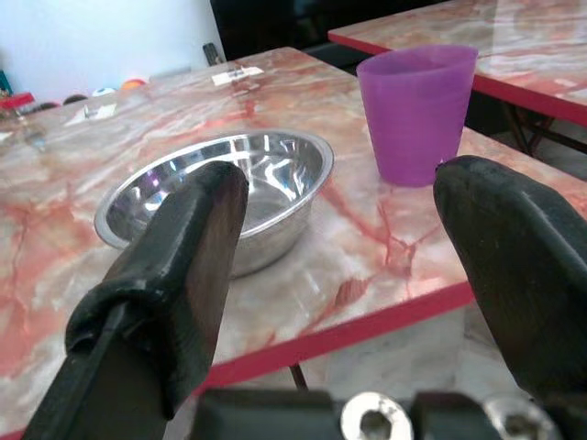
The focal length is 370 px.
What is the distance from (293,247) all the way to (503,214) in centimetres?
18.5

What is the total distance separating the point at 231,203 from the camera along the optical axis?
0.085m

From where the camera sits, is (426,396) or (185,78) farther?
(185,78)

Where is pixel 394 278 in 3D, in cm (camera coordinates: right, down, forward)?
(5.9, 3.7, 21.6)

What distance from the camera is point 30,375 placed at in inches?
8.09

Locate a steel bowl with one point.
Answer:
(275, 191)

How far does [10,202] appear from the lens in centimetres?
42.0

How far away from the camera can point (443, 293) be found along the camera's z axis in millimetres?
203

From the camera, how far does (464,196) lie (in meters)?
0.084

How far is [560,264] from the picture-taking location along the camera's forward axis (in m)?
0.057

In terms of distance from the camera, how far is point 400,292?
20.6 cm

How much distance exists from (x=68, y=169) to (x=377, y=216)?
1.391ft

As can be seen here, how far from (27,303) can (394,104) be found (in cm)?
28.8

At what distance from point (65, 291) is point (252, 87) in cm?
50.3

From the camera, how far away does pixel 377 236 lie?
247 mm

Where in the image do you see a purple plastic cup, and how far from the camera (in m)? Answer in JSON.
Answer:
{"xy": [417, 114], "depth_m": 0.247}

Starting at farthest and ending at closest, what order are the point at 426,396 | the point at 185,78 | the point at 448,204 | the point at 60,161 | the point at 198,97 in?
the point at 185,78
the point at 198,97
the point at 60,161
the point at 448,204
the point at 426,396

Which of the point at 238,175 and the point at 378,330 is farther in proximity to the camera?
the point at 378,330

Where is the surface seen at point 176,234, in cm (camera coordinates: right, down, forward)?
(-1.9, 0.3, 6.2)
